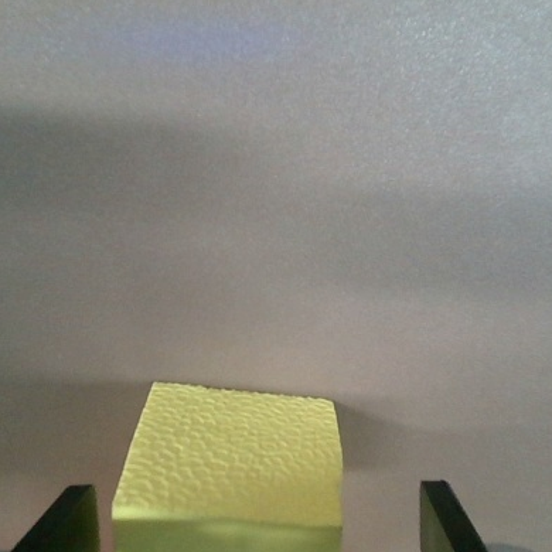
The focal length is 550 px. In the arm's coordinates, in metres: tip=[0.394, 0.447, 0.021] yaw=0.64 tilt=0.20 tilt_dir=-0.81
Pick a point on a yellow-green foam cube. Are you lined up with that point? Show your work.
Yellow-green foam cube: pixel (230, 496)
Spot straight below the gripper: (260, 490)
Gap right in the picture ~ -0.006 m
Gap up in the picture ~ 0.019 m
Picture right, in the arm's axes = (cos(yaw), sin(yaw)) = (cos(0.64), sin(0.64)) = (0.802, 0.597)
Picture up, in the arm's axes = (-sin(yaw), cos(yaw)) = (-0.597, 0.802)
Move = gap right * picture right + gap up * picture up = -0.006 * (0.802, 0.597) + 0.019 * (-0.597, 0.802) = (-0.016, 0.012) m
New position = tip + move = (0.394, 0.447) + (-0.016, 0.012) = (0.378, 0.459) m
Distance to move = sqrt((-0.016)**2 + 0.012**2) = 0.02000 m
Lined up (within 0.02 m)? 0.02000 >= 0.02, so no
